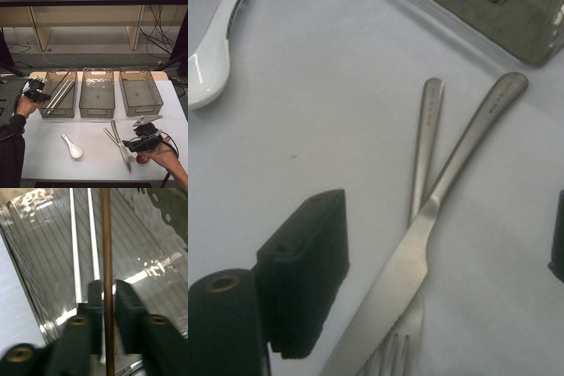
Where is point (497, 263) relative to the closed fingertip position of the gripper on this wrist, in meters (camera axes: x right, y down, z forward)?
(0.041, 0.034, 0.064)

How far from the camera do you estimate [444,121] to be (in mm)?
211

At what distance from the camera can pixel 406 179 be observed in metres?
0.201

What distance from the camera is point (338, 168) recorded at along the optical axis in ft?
0.693

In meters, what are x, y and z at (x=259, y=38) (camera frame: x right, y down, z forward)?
(-0.085, -0.111, 0.263)

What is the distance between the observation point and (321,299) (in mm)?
82

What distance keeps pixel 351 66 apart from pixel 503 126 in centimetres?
11.2

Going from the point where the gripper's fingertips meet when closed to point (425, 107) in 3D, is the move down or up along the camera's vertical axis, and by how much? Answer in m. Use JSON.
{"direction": "up", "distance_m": 0.058}

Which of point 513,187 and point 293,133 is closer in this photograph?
point 513,187

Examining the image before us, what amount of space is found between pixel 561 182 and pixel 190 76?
25.2 centimetres

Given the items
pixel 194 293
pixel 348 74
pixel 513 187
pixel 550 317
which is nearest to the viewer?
pixel 194 293

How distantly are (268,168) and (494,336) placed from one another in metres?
0.161

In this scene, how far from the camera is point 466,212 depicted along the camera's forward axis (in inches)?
7.38

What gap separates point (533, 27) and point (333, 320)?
19.9cm

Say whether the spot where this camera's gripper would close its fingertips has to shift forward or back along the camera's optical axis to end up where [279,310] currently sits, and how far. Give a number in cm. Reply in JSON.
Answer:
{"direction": "back", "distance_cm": 3.9}

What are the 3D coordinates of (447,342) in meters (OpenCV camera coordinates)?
(0.035, 0.076, 0.165)

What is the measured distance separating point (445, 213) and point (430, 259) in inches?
1.07

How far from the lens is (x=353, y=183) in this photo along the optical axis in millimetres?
206

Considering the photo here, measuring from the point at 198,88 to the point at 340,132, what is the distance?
103 millimetres

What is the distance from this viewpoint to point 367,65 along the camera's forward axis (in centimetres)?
23.8

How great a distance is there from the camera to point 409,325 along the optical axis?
0.548ft

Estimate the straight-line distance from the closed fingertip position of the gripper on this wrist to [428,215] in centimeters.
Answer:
7.3

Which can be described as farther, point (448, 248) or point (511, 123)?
point (511, 123)

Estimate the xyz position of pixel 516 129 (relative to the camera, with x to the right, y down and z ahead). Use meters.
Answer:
(0.087, -0.036, 0.201)

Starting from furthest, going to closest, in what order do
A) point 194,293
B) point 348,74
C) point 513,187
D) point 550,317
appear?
point 348,74 > point 513,187 > point 550,317 > point 194,293

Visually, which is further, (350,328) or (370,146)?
(370,146)

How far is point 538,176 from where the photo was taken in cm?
18.8
